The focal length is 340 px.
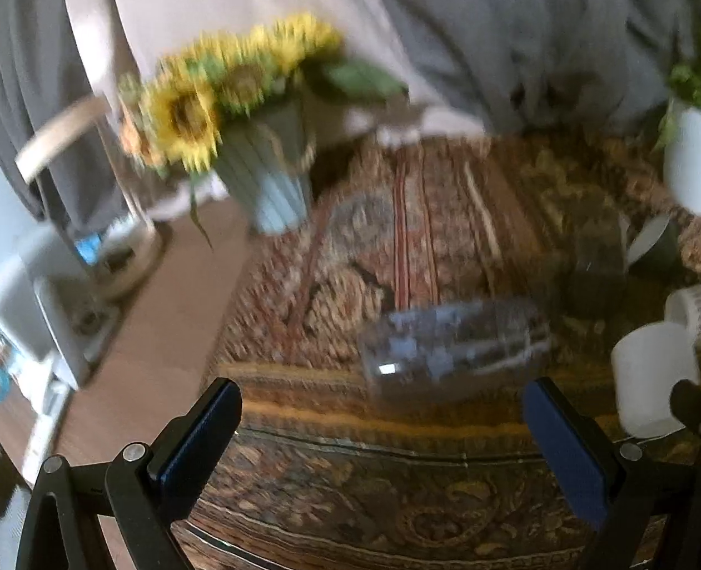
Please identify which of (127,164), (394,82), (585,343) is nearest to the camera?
(585,343)

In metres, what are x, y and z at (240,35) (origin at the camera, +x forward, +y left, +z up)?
(0.377, 0.167, 0.356)

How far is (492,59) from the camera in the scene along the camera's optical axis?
0.351 metres

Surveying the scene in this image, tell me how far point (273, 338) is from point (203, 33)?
0.444 m

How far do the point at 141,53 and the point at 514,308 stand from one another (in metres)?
0.638

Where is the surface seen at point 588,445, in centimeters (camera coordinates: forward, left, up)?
(6.1, -5.6, -3.9)

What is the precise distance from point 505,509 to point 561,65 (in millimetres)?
503

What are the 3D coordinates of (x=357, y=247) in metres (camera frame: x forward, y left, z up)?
(0.392, -0.007, 0.043)

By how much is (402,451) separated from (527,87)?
474 millimetres

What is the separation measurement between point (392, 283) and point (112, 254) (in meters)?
0.475

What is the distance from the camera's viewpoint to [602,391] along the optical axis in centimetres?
20.1

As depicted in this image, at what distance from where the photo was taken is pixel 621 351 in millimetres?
180

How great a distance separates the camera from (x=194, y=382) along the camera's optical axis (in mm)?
313

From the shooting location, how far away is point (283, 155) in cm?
37.6

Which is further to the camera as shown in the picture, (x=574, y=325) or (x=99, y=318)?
(x=99, y=318)

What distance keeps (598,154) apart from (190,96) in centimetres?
56.1

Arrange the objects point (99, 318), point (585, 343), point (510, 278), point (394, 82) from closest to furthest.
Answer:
1. point (585, 343)
2. point (510, 278)
3. point (394, 82)
4. point (99, 318)

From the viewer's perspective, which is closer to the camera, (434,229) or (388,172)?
(434,229)

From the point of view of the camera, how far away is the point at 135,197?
0.576 m

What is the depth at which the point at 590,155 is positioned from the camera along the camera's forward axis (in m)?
0.416

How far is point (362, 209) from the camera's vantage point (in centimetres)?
44.6

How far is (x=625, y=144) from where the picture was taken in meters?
0.374

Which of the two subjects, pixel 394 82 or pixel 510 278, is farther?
pixel 394 82
